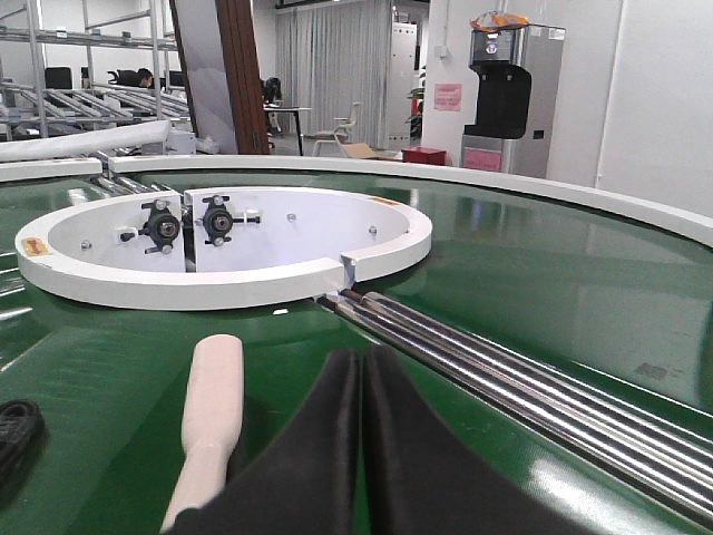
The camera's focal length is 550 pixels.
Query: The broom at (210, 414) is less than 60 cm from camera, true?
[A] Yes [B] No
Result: [A]
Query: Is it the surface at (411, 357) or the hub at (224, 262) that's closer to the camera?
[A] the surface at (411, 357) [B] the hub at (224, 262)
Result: [A]
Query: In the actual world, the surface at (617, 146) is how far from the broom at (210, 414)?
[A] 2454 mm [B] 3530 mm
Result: [B]
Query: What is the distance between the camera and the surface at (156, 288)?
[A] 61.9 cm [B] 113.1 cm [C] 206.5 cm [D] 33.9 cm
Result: [A]
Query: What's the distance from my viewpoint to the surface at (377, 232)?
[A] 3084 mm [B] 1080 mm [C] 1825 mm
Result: [B]
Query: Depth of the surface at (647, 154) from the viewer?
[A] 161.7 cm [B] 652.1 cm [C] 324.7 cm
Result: [C]
